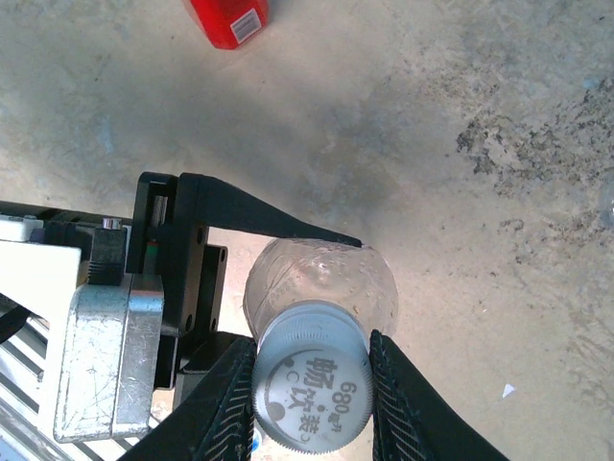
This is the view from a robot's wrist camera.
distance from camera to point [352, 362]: 90 millimetres
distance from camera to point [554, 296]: 337 millimetres
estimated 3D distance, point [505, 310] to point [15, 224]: 360 millimetres
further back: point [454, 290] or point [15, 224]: Point [454, 290]
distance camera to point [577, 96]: 331 millimetres
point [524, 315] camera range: 339 millimetres
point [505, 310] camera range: 339 millimetres
